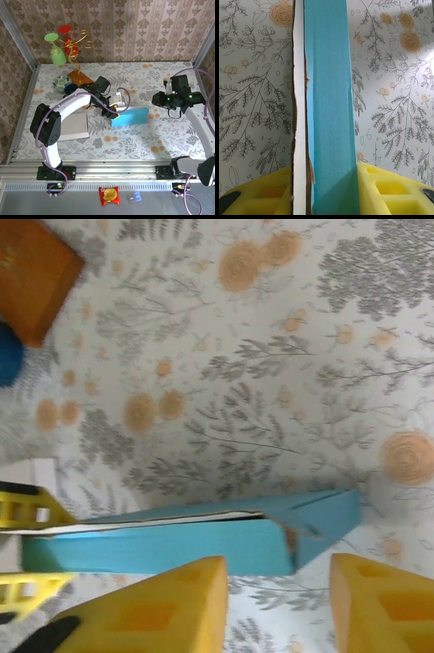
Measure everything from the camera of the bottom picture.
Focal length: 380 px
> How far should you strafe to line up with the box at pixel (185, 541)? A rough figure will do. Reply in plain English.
The side offset from the fingertips to the box at pixel (185, 541) works out to 4 cm left.
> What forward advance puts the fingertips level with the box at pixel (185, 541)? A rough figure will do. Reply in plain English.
The forward distance from the fingertips along the tool axis to the box at pixel (185, 541) is 8 cm.
